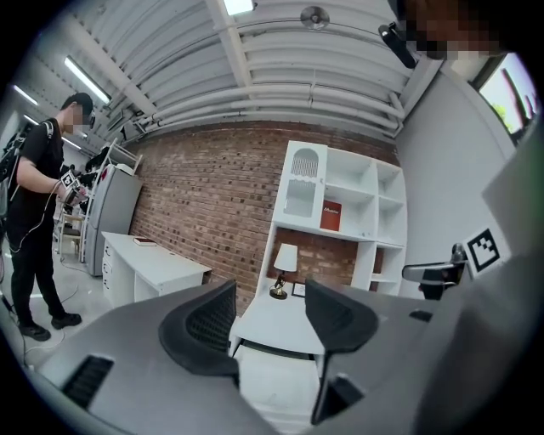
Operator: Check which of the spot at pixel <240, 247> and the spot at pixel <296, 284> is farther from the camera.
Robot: The spot at pixel <240, 247>
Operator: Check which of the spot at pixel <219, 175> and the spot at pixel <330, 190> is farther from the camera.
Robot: The spot at pixel <219, 175>
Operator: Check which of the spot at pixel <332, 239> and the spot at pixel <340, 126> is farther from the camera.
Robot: The spot at pixel <340, 126>
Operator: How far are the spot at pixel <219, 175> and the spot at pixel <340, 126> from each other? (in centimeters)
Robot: Approx. 156.6cm
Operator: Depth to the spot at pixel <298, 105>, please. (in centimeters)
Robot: Approx. 109.8cm
